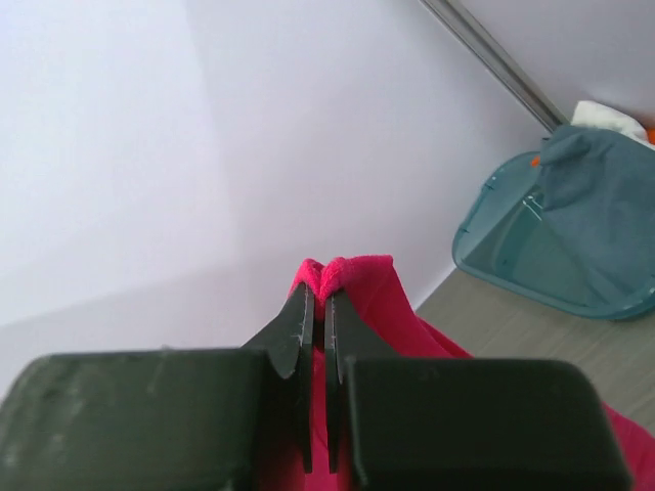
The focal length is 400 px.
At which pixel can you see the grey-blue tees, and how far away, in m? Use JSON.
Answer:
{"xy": [594, 194], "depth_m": 0.568}

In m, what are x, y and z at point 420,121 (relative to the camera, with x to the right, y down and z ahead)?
(0.163, -0.222, 0.716)

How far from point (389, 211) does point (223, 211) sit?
317 millimetres

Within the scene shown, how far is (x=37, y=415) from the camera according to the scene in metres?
0.031

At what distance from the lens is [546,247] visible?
2.237 ft

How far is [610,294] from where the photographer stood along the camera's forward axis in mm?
526

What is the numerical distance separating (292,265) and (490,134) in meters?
0.456

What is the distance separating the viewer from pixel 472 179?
0.783 m

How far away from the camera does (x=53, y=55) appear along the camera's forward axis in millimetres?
580

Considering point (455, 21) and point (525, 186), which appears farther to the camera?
point (525, 186)

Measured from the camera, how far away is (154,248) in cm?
74.7

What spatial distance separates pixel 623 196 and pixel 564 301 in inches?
6.74

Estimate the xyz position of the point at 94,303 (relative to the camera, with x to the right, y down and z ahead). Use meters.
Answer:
(-0.459, 0.114, 0.778)

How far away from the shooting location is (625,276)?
0.509m

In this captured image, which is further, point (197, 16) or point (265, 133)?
point (265, 133)

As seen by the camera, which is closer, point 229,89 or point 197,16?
point 197,16

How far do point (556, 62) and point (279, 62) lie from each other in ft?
1.330

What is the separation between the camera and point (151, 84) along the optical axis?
0.619m
